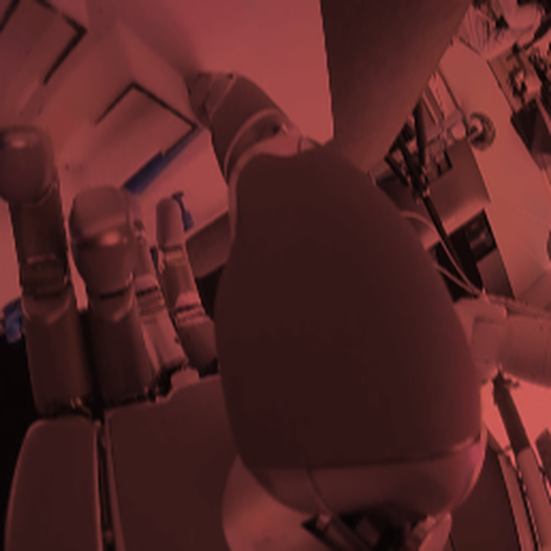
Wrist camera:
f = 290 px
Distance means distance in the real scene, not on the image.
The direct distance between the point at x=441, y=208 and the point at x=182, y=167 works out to 1608 mm.
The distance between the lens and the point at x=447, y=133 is 1372 mm.
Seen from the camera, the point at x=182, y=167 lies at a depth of 150 mm.
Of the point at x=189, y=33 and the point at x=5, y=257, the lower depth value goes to the point at x=189, y=33.
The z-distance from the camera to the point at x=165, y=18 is 69 mm.
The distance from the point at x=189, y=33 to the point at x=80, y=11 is 42 mm.
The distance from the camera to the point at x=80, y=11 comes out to 46 mm.
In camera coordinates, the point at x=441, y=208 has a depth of 1417 mm.
